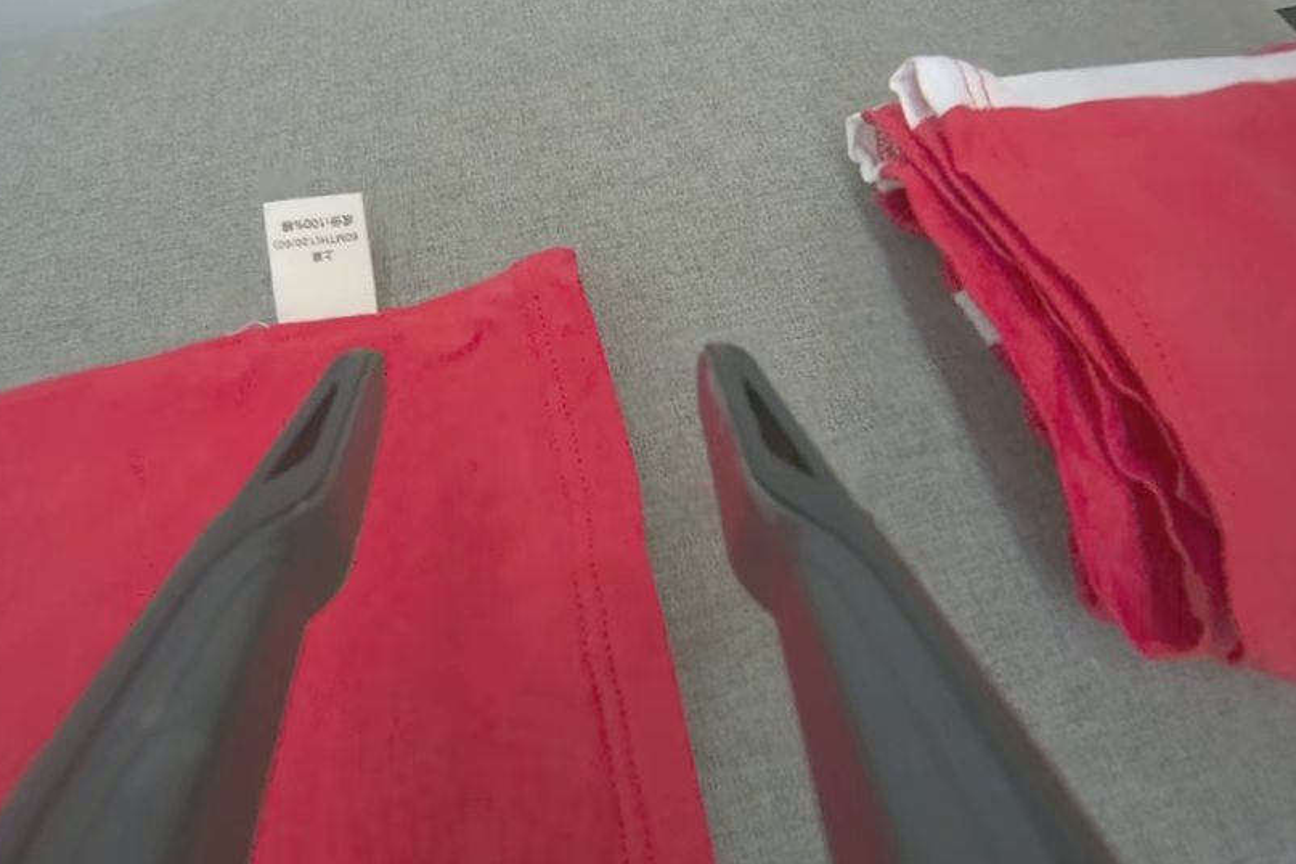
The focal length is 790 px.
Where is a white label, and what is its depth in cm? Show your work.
Pixel: (320, 262)
Edge pixels: (313, 198), (327, 316)
Span in the image = √((327 - 313)² + (316 - 198)²) = 119 px
Physical span ≈ 3.0 cm
Depth = focal length × physical span / span in the image = 790 × 3.0 / 119 = 19.9 cm
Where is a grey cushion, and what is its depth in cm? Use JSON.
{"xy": [577, 82], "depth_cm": 25.6}
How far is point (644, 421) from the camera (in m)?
0.193
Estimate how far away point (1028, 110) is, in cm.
18.7
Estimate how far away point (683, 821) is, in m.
0.149
